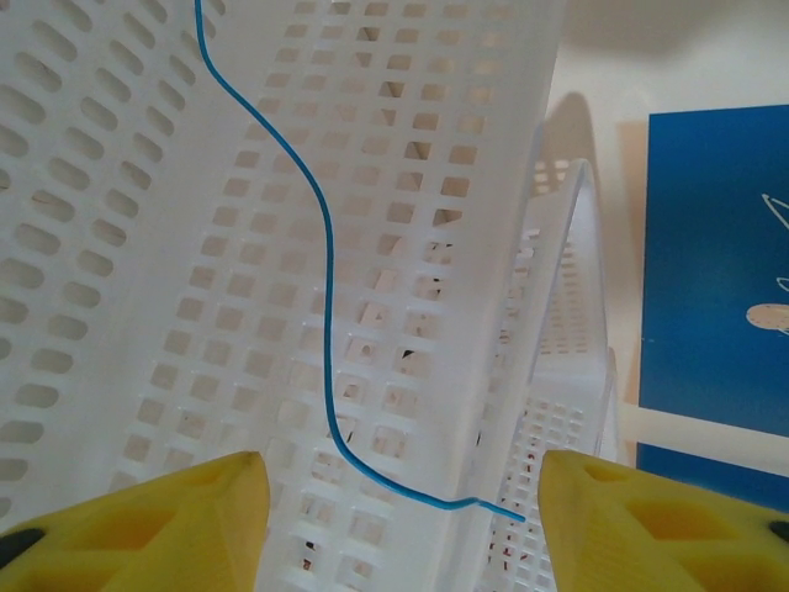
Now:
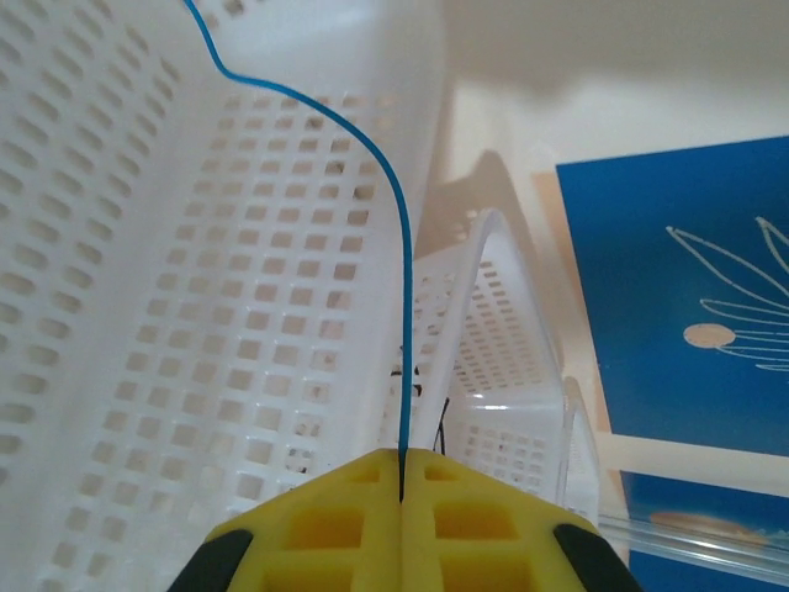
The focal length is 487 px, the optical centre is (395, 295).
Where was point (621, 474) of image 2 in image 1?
[638, 445]
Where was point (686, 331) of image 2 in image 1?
[750, 309]
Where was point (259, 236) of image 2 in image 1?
[338, 170]
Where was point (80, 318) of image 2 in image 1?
[126, 254]
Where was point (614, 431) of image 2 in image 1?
[642, 404]
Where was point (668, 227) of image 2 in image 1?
[764, 195]
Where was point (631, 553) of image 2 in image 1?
hidden
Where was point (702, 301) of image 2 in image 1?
[778, 279]
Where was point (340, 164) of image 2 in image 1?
[440, 90]
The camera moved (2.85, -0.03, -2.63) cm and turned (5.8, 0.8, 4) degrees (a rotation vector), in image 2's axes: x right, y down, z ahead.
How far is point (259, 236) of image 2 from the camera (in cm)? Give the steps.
Same point in image 1: (338, 170)
Lens distortion: small
With the camera's turn undone = (338, 170) rotated by (-5.8, -0.8, -4) degrees = (326, 226)
Parallax in x = 326 − 259 = 67 px
Pixels from centre = 326 − 395 = -69 px
Depth = (focal length × move right − pixels from centre × move ahead) ÷ parallax = (487 × 2.85 − (-69) × (-2.63)) ÷ 67 = (1387.95 − 181.47) ÷ 67 = 1206.48 ÷ 67 = 18.0 cm
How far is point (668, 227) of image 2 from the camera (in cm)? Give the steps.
Same point in image 1: (764, 195)
Lens distortion: small
With the camera's turn undone = (764, 195) rotated by (-5.8, -0.8, -4) degrees = (741, 222)
Parallax in x = 741 − 668 = 73 px
Pixels from centre = 741 − 395 = 346 px
Depth = (focal length × move right − pixels from centre × move ahead) ÷ parallax = (487 × 2.85 − 346 × (-2.63)) ÷ 73 = (1387.95 − (-909.98)) ÷ 73 = 2297.93 ÷ 73 = 31.5 cm
